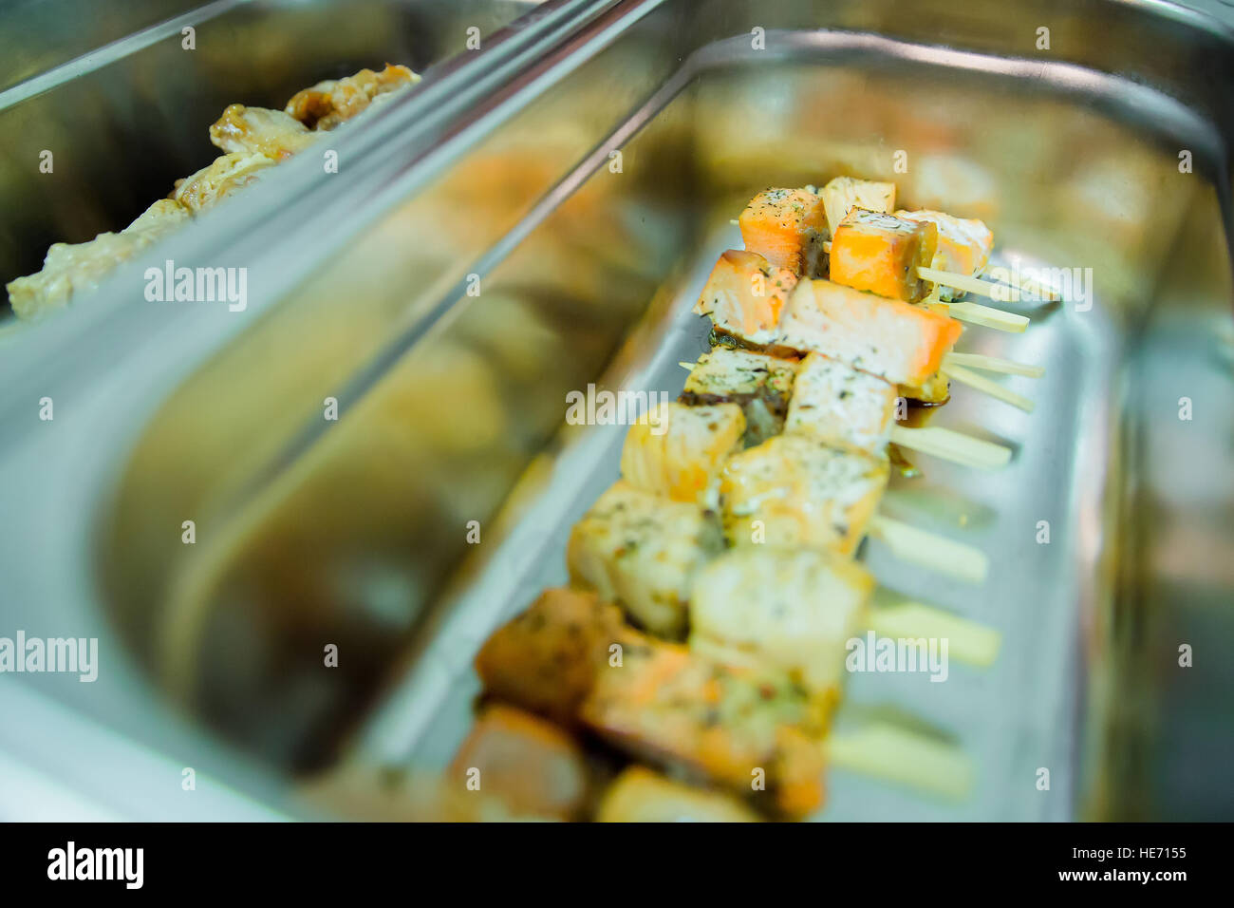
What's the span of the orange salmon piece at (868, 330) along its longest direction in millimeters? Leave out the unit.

63

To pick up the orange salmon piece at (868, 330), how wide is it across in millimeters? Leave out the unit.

27

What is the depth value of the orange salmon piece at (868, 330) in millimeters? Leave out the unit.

357

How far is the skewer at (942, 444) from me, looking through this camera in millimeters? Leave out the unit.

348

